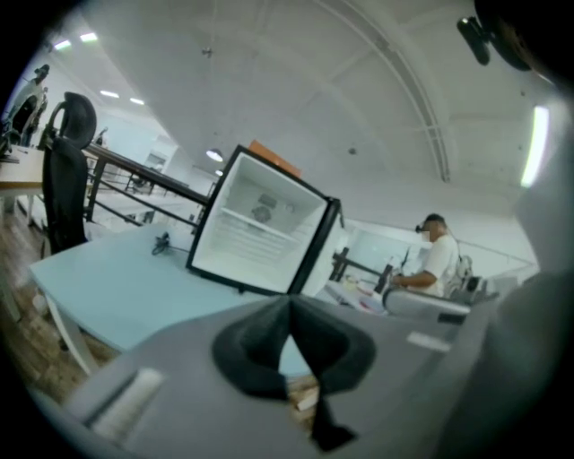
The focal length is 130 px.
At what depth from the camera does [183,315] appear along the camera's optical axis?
24.4 cm

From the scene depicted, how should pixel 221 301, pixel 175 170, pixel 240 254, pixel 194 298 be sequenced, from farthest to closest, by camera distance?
pixel 175 170 > pixel 240 254 > pixel 221 301 > pixel 194 298

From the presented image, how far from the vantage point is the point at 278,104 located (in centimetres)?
234.4

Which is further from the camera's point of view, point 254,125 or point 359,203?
point 359,203

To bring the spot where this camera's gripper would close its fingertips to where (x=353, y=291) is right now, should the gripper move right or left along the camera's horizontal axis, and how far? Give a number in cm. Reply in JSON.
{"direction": "right", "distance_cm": 66.4}

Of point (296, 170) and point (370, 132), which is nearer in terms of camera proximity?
point (296, 170)

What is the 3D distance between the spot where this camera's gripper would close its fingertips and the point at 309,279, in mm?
444

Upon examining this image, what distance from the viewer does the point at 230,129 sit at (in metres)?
3.397

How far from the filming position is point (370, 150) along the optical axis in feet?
8.888

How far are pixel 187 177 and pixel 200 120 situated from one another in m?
1.882

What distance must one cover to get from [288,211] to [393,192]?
395.6cm

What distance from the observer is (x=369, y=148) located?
2684 millimetres

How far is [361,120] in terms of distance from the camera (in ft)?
6.850

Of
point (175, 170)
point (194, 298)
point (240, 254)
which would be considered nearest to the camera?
point (194, 298)

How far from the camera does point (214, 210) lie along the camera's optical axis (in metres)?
0.396

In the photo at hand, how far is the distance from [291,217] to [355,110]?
9.409 ft

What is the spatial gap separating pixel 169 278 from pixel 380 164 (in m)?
4.293

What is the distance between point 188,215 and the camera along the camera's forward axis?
11.098 feet

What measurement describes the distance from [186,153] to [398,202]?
6.720m

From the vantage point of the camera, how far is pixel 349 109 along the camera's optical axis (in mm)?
1981

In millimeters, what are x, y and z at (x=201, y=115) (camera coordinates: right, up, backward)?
(-2495, 3297, -2788)

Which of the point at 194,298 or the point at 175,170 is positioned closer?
the point at 194,298

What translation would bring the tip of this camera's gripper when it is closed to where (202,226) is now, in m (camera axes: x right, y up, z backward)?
(-0.280, 0.063, -0.276)

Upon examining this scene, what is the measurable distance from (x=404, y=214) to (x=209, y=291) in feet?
13.319

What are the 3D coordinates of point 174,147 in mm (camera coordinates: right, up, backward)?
(-3949, 2858, -3437)

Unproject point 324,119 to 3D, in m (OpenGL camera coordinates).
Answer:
(0.793, 2.420, -2.438)

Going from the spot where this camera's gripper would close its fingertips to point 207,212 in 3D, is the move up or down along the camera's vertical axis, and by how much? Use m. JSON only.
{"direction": "up", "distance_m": 0.106}
